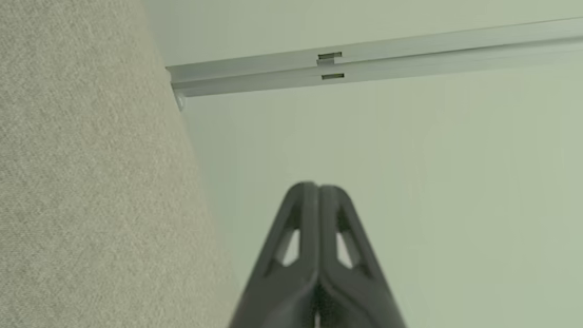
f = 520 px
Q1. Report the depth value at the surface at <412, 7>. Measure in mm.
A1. 684 millimeters, roughly.

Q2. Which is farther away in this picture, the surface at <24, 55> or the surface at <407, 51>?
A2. The surface at <407, 51> is the farther one.

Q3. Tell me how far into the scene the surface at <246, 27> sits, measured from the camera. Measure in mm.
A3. I'd estimate 720 millimeters.

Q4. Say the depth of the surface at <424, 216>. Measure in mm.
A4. I'd estimate 883 millimeters.

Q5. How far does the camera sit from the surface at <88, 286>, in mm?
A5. Estimated at 251 millimeters.

